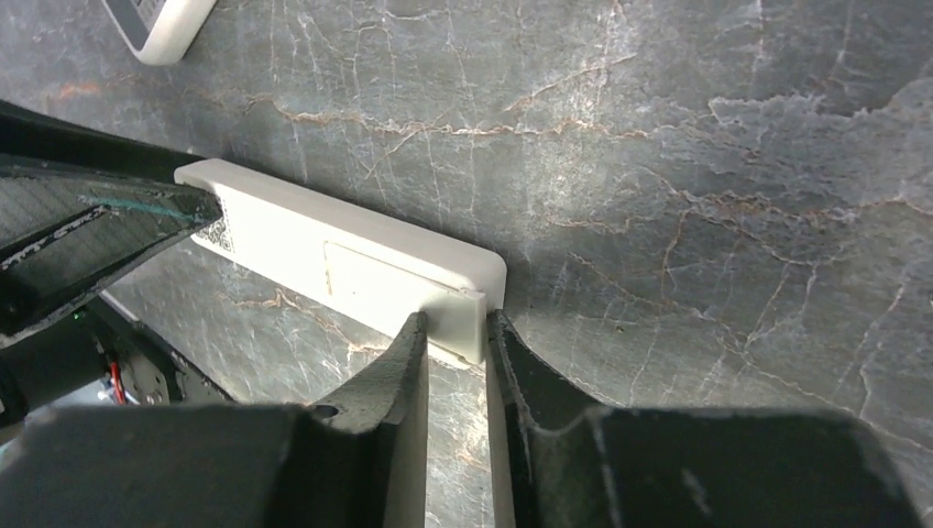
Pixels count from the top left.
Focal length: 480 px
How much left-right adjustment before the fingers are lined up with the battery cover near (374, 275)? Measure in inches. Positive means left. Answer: 1.1
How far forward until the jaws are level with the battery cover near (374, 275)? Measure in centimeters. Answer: 1.3
